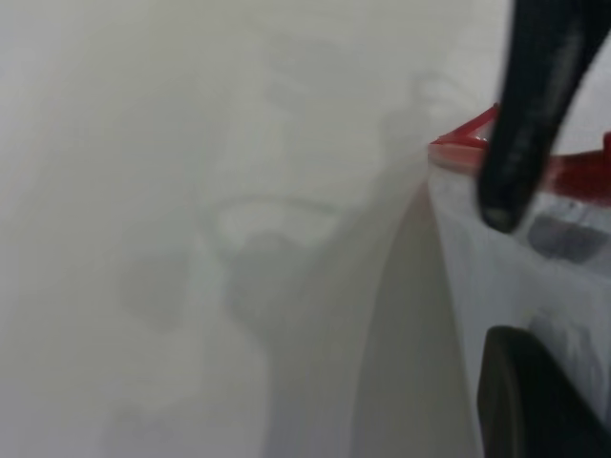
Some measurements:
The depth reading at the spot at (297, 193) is 0.294 meters.
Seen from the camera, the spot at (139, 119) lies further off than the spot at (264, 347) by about 0.065 meters.
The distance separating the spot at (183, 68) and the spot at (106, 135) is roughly 0.068 meters.
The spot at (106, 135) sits 0.294 meters from the camera.
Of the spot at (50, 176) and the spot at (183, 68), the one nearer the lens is the spot at (50, 176).
